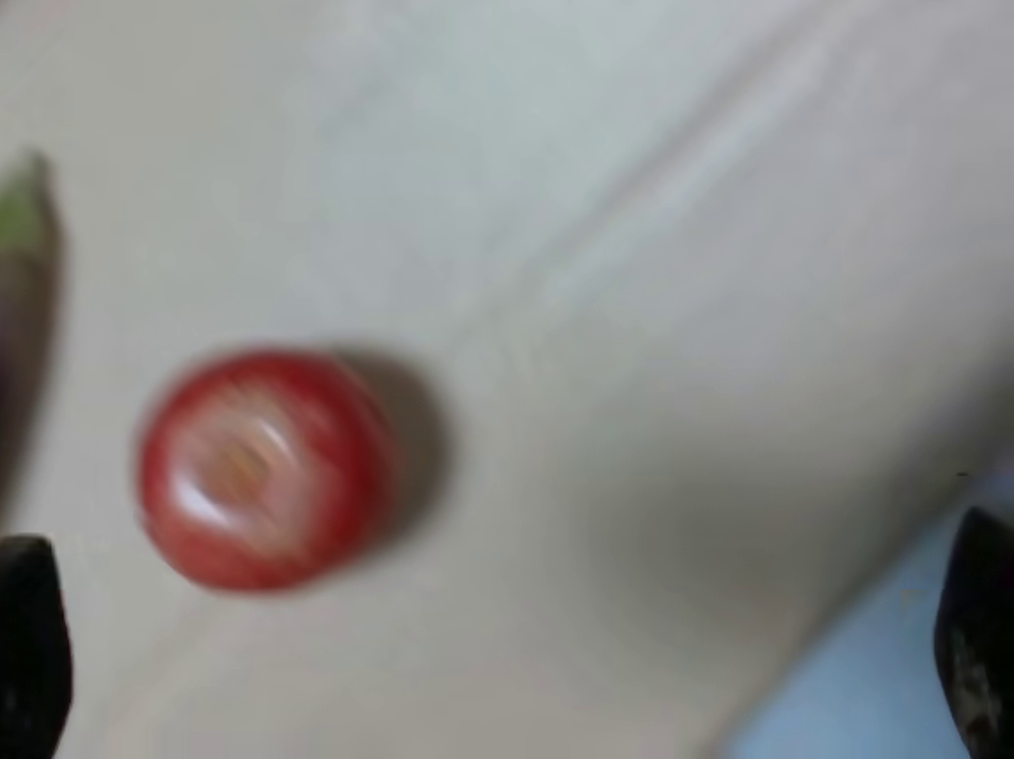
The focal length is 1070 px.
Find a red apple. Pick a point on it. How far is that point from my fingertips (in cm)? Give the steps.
Where the fingertips would meet: pixel (487, 602), depth ~ 12.4 cm
Red apple: pixel (269, 467), depth ~ 28.6 cm
Ahead = object depth - fingertip depth = 28.6 - 12.4 = 16.2 cm
Right of the fingertips ~ -5.4 cm
Down from the fingertips ~ 0.4 cm
Total distance = sqrt(ahead**2 + right**2 + down**2) = sqrt(16.2**2 + (-5.4)**2 + 0.4**2) = 17.1 cm
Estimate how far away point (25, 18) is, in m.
0.37
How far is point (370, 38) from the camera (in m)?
0.38
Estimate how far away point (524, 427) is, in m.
0.36
